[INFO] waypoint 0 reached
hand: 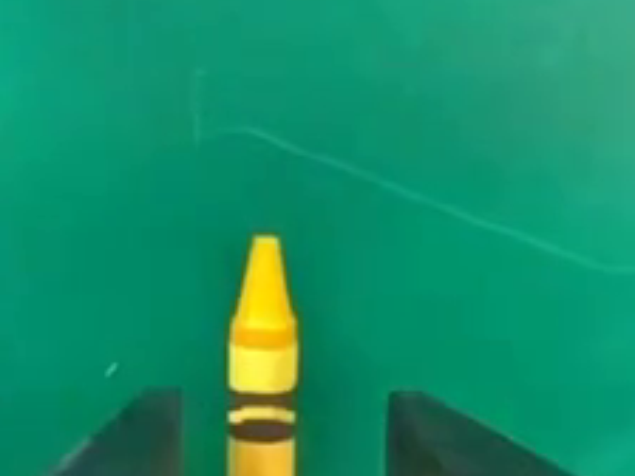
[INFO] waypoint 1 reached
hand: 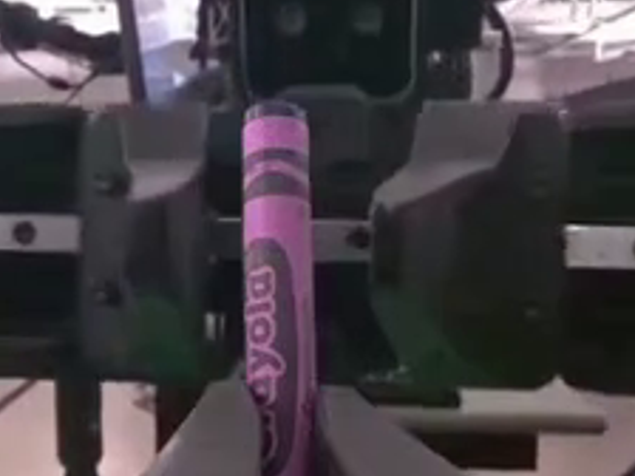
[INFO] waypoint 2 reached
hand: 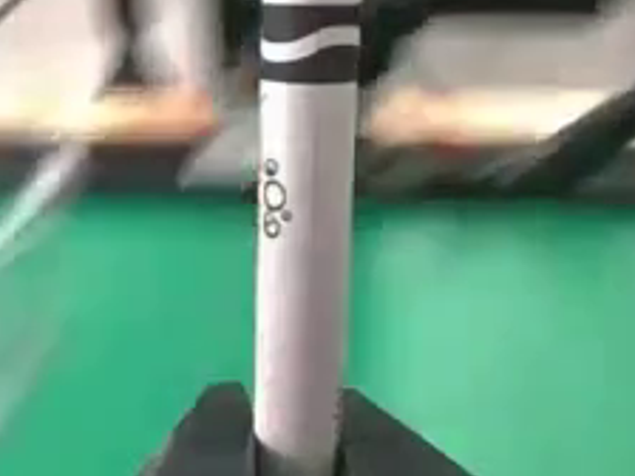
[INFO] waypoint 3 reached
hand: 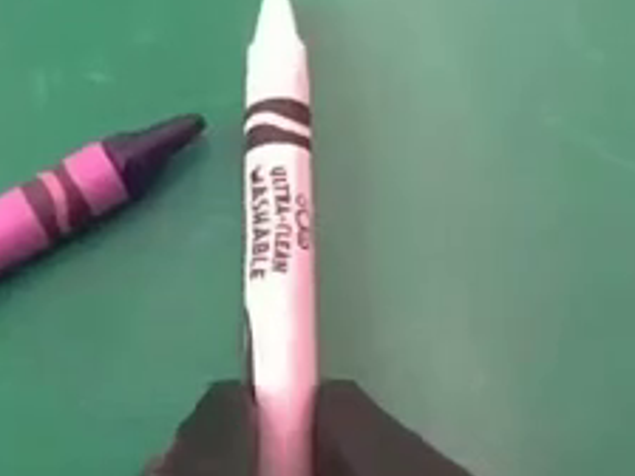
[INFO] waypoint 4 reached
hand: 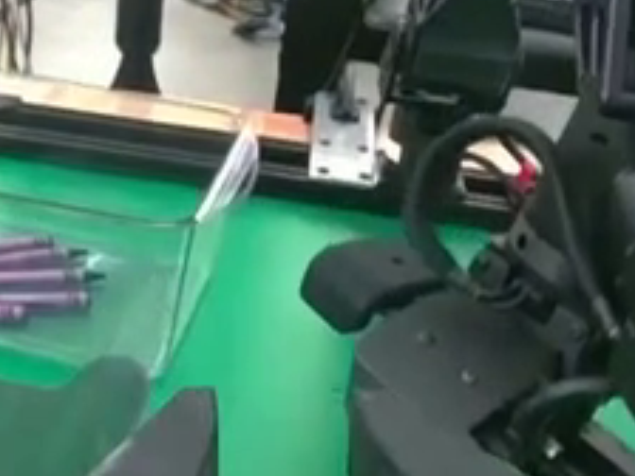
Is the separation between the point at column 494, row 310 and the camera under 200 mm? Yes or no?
No
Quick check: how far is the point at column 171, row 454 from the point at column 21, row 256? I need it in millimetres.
441 mm
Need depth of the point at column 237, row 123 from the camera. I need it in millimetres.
774 mm
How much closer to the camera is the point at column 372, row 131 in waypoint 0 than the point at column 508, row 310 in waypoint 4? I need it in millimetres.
204 mm
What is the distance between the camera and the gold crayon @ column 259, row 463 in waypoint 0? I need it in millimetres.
112 mm
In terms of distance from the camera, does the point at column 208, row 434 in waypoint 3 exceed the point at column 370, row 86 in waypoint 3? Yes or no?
No
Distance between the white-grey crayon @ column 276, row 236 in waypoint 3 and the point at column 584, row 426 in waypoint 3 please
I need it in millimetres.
42 mm
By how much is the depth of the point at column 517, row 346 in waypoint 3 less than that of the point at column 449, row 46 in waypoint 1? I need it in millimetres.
116 mm
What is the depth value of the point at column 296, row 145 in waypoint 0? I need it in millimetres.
116 mm
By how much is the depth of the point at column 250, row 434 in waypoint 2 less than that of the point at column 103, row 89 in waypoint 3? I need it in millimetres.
32 mm
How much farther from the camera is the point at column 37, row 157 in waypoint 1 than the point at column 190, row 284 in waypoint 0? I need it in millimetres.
95 mm
